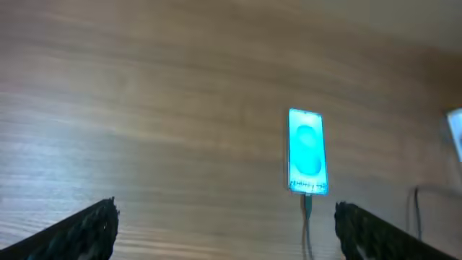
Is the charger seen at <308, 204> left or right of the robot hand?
To bring the tool in line with the charger seen at <308, 204>, nudge it right.
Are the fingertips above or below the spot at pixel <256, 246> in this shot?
The fingertips appear above the spot at pixel <256, 246> in the shot.
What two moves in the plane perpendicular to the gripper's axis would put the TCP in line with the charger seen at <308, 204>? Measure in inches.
To center the charger seen at <308, 204> on the tool axis, the gripper moves 4.9 in to the right and 7.9 in down.
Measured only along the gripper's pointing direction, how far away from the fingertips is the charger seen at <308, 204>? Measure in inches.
Counting only the direction the gripper points, the charger seen at <308, 204> is ahead of the jaw tips by 8.5 in.
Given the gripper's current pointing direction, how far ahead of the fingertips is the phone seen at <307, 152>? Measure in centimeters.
The along-axis distance from the fingertips to the phone seen at <307, 152> works out to 28.0 cm.
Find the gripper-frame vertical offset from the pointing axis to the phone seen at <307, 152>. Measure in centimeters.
The up/down offset of the phone seen at <307, 152> from the tool axis, in the gripper's own frame, is 14.1 cm down.
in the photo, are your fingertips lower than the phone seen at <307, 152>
Yes.
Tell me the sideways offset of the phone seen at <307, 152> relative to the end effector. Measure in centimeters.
The lateral shift required before the jaws line up with the phone seen at <307, 152> is 13.3 cm to the right.
